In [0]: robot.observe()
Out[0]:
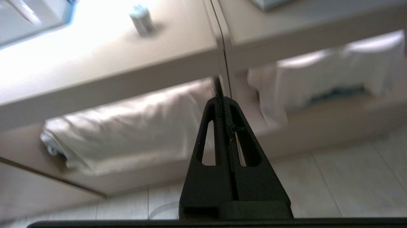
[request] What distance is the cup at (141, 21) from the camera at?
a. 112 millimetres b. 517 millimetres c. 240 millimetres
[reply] b.
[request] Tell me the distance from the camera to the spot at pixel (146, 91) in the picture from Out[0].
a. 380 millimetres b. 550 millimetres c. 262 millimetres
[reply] b.
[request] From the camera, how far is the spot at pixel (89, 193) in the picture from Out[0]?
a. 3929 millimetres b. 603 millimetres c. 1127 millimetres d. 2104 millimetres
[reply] c.
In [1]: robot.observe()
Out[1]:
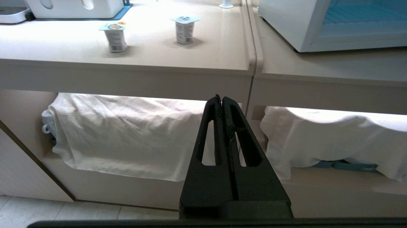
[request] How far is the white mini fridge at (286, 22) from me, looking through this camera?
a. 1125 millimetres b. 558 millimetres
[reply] b.
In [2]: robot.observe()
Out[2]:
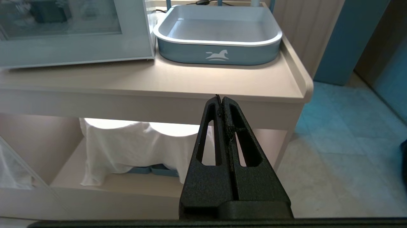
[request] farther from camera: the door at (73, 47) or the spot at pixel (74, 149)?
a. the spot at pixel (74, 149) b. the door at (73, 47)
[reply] a.
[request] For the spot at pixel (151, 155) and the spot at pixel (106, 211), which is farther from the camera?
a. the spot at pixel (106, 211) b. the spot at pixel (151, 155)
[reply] a.
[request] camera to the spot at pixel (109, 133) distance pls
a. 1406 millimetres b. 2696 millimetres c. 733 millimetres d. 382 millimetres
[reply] c.
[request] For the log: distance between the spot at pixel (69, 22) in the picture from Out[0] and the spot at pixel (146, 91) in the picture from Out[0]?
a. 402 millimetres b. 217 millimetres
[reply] a.
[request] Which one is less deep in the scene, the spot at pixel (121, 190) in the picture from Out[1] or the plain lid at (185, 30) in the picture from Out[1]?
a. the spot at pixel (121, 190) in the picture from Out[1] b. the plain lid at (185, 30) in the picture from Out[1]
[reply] b.
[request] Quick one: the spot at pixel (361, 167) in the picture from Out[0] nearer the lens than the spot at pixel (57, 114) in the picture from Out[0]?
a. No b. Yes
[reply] a.
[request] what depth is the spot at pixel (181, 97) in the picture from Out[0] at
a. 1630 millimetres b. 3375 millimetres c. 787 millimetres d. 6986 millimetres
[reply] c.
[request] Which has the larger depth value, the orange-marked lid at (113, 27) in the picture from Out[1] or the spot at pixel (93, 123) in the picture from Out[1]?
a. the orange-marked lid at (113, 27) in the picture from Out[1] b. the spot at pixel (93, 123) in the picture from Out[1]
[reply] b.
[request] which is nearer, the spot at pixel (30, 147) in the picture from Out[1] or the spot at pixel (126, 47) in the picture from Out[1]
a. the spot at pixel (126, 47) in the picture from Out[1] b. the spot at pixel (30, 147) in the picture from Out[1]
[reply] a.
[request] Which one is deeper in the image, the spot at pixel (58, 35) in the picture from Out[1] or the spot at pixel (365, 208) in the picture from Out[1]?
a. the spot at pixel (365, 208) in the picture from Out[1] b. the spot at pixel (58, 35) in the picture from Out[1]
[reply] a.
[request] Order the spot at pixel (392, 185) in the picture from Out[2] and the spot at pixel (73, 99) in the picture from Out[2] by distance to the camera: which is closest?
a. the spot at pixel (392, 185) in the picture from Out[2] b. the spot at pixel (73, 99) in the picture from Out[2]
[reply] b.
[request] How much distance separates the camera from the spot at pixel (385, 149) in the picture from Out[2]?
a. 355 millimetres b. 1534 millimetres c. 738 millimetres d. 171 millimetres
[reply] b.
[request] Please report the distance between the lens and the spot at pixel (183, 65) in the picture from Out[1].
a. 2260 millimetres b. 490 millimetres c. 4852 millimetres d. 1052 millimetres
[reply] b.
